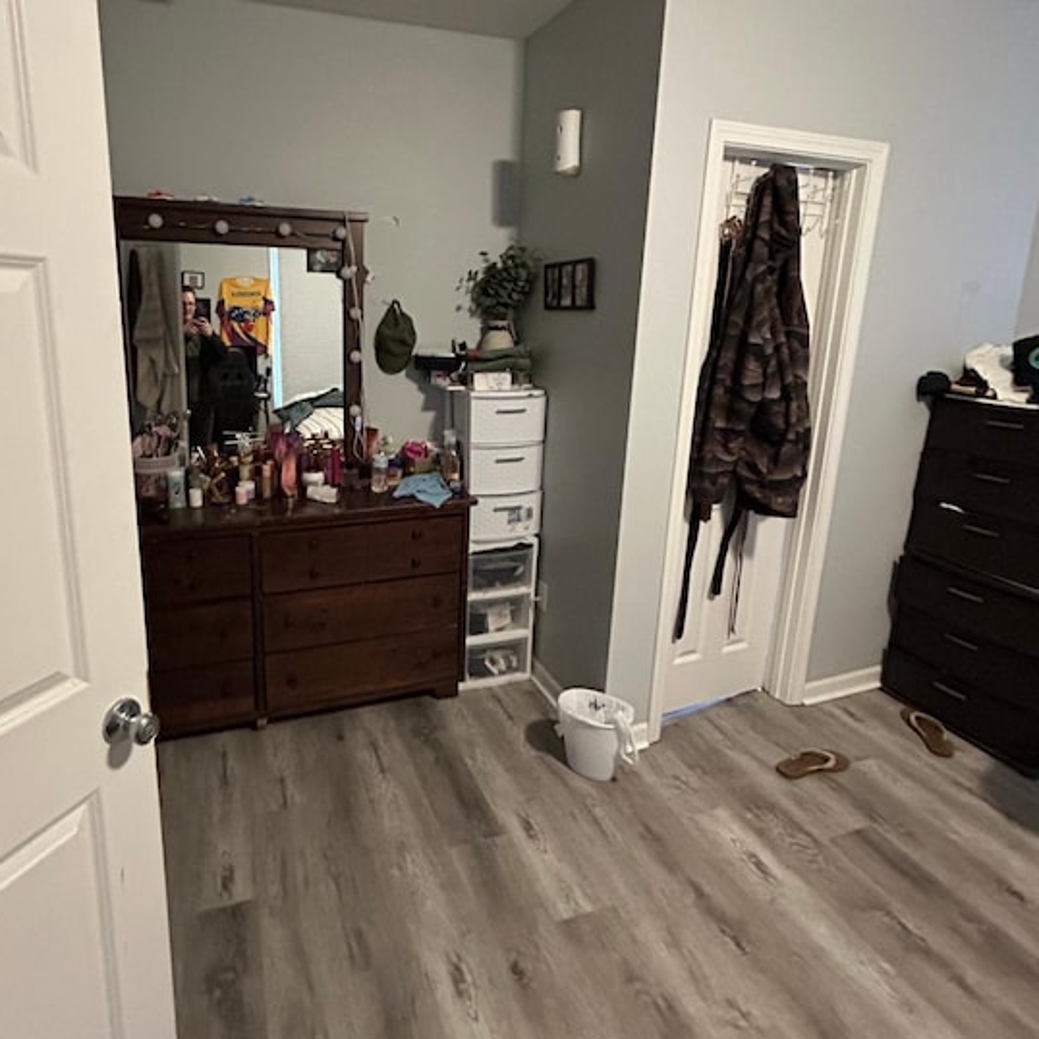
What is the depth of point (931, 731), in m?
2.468
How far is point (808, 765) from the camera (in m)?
2.297
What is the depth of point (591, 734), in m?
2.227
